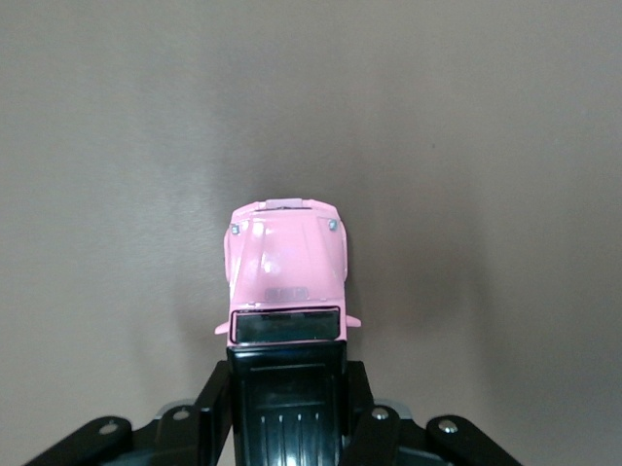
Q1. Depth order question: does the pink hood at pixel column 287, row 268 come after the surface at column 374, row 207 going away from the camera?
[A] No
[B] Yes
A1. A

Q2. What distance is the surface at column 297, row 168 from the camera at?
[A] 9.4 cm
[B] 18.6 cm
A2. B

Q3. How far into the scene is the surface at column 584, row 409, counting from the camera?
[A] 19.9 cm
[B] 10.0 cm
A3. A

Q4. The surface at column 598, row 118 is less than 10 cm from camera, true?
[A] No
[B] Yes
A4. A

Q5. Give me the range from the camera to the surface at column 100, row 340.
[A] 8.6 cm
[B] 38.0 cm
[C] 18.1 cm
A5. C

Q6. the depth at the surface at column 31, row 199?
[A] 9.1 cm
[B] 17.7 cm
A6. B

